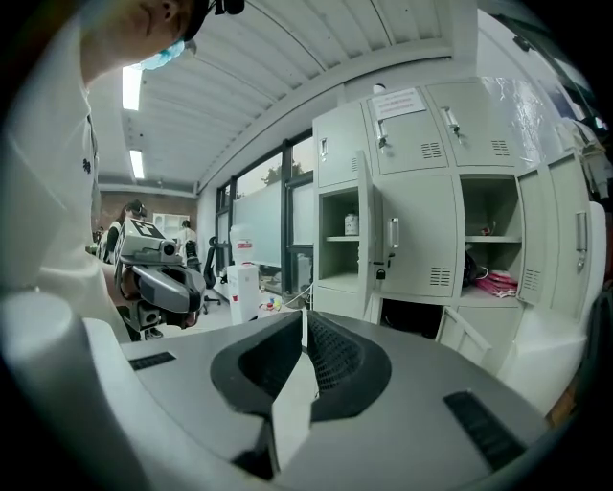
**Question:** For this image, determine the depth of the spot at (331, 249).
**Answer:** In this image, the depth of the spot at (331, 249) is roughly 0.770m.

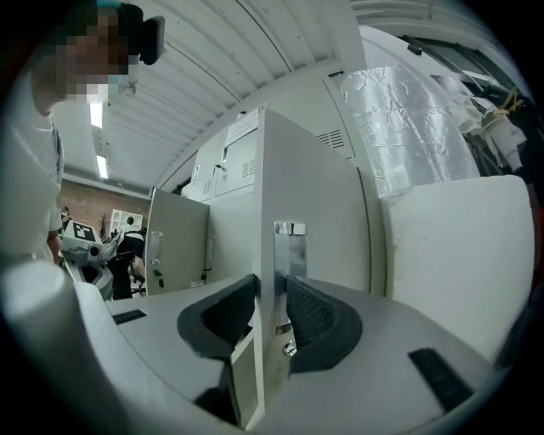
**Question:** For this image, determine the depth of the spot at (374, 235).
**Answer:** In this image, the depth of the spot at (374, 235) is roughly 0.227m.

